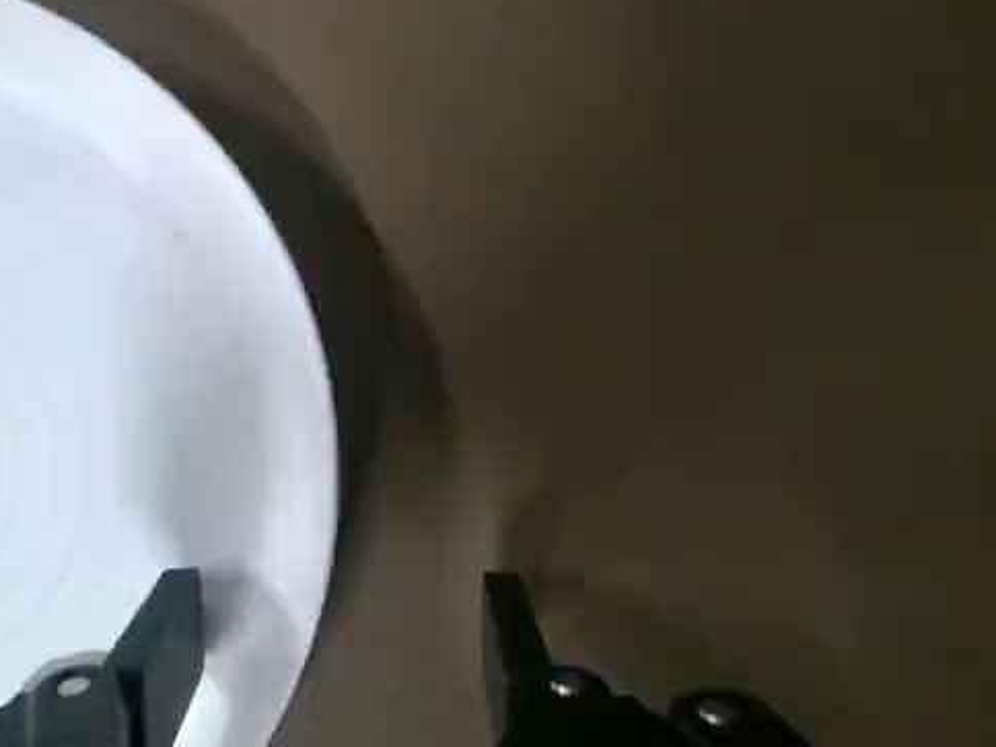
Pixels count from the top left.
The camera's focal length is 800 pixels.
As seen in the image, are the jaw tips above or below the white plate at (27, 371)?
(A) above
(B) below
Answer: (B)
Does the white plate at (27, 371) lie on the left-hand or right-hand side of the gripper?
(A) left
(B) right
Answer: (A)
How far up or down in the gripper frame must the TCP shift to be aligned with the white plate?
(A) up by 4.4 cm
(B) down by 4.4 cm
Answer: (A)
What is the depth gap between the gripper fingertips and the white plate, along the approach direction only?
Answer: 1.1 cm.
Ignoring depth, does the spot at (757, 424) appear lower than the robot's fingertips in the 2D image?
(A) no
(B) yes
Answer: (A)
